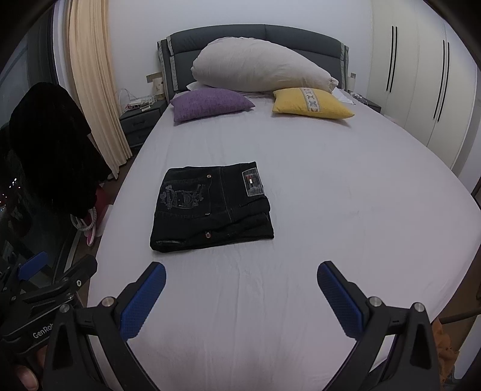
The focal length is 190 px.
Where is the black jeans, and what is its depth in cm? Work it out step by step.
Location: (206, 207)
Edge pixels: (155, 212), (267, 198)
Apparent span = sqrt((267 - 155)^2 + (212 - 198)^2) = 113 px
Actual span: about 26.3 cm
Depth = focal length * actual span / apparent span = 190 * 26.3 / 113 = 44.2 cm
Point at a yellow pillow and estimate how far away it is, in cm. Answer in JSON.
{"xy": [311, 102], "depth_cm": 84.3}
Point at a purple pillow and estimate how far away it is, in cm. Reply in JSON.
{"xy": [206, 102], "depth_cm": 85.6}
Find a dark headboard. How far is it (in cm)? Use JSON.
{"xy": [182, 53], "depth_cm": 126.0}
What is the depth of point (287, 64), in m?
1.01
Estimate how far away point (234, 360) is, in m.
0.21
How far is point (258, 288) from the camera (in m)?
0.30
